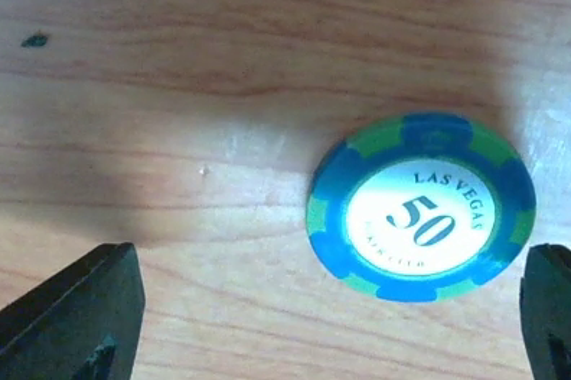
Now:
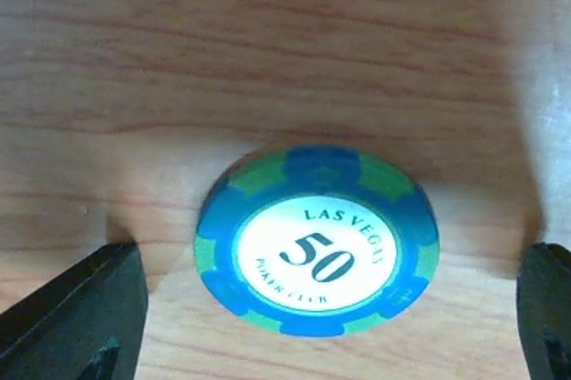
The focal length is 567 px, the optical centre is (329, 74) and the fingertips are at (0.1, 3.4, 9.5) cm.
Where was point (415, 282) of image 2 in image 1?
[509, 249]
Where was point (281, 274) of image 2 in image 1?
[385, 236]
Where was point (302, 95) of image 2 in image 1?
[421, 63]
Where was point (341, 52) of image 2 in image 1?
[461, 23]
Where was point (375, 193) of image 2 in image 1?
[482, 158]
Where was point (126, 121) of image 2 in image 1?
[256, 84]
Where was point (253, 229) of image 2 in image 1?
[364, 191]
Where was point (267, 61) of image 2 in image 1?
[393, 30]
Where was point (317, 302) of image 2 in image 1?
[415, 267]
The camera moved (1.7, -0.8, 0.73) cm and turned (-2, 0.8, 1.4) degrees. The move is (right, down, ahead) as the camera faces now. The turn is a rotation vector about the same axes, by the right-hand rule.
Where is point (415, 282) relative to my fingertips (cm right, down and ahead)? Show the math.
In image 1: (509, 249)
Lens distortion: small
With the camera's turn undone = (509, 249) rotated by (2, -0.8, -1.4) degrees = (503, 223)
Shift in x = 503 − 415 = 88 px
Pixels from centre = 503 − 329 = 174 px
Depth = (focal length × move right − pixels from centre × move ahead) / shift = (567 × 1.7 − 174 × 0.73) / 88 = (963.9 − 127.02) / 88 = 836.88 / 88 = 9.5 cm
Right of the camera = (x − centre x) × depth / focal length = (415 − 329) × 9.5 / 567 = 1.4 cm
Down from the camera = (y − centre y) × depth / focal length = (282 − 74) × 9.5 / 567 = 3.5 cm
From the fingertips = (right, down, depth) − fingertips = (1.4, 3.5, 9.5) − (0.1, 3.4, 9.5) = (1.3, 0.1, 0.0) cm
Would closing now pinch that exact spot? yes
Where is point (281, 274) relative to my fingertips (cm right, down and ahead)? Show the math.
In image 1: (385, 236)
Lens distortion: small
With the camera's turn undone = (385, 236) rotated by (2, -0.8, -1.4) degrees = (380, 213)
Shift in x = 380 − 281 = 99 px
Pixels from centre = 380 − 329 = 51 px
Depth = (focal length × move right − pixels from centre × move ahead) / shift = (567 × 1.7 − 51 × 0.73) / 99 = (963.9 − 37.23) / 99 = 926.67 / 99 = 9.4 cm
Right of the camera = (x − centre x) × depth / focal length = (281 − 329) × 9.4 / 567 = -0.8 cm
Down from the camera = (y − centre y) × depth / focal length = (274 − 74) × 9.4 / 567 = 3.3 cm
From the fingertips = (right, down, depth) − fingertips = (-0.8, 3.3, 9.4) − (0.1, 3.4, 9.5) = (-0.9, -0.1, -0.1) cm
Would closing now pinch that exact spot? yes
